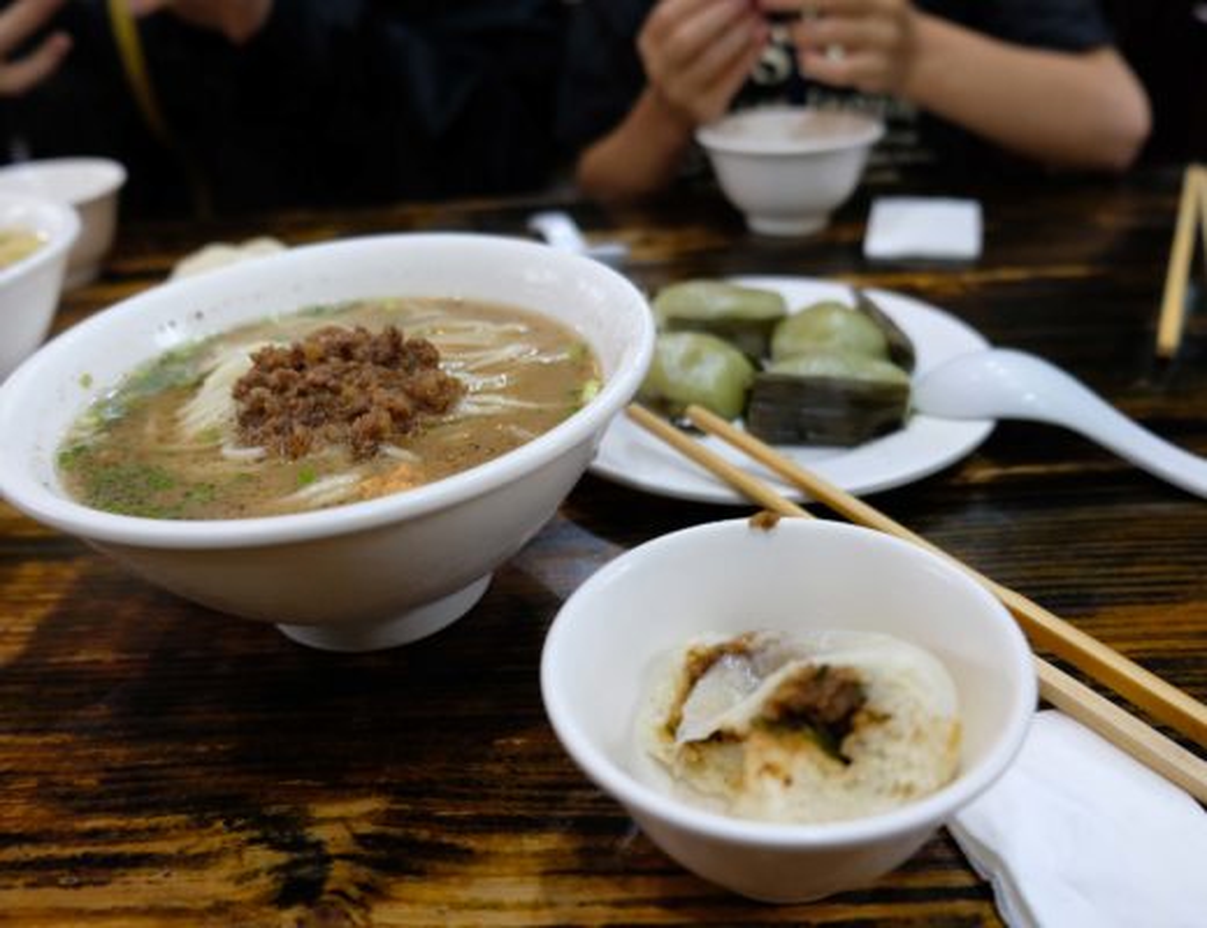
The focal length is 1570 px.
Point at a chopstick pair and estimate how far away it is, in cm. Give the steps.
Pixel: (1182, 261)
Edge pixels: (1164, 356), (1198, 165)
Size in pixels = √((1198 - 1164)² + (356 - 165)²) = 194 px
Physical size ≈ 8.4 cm
Distance = focal length × physical size / size in pixels = 1570 × 8.4 / 194 = 68.0 cm
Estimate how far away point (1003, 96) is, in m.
0.870
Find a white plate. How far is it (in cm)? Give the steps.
Pixel: (829, 462)
Edge pixels: (593, 472), (987, 346)
Size in pixels = √((987 - 593)² + (472 - 346)²) = 414 px
Physical size ≈ 14.4 cm
Distance = focal length × physical size / size in pixels = 1570 × 14.4 / 414 = 54.6 cm
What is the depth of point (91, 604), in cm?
52.2
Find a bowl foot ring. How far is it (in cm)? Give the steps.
Pixel: (388, 627)
Edge pixels: (286, 636), (481, 597)
Size in pixels = √((481 - 286)² + (636 - 597)²) = 199 px
Physical size ≈ 6.1 cm
Distance = focal length × physical size / size in pixels = 1570 × 6.1 / 199 = 48.1 cm
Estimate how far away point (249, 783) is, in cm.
44.5
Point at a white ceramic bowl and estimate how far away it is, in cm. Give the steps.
Pixel: (778, 599)
Edge pixels: (541, 673), (1034, 692)
Size in pixels = √((1034 - 541)² + (692 - 673)²) = 493 px
Physical size ≈ 12.9 cm
Distance = focal length × physical size / size in pixels = 1570 × 12.9 / 493 = 41.1 cm
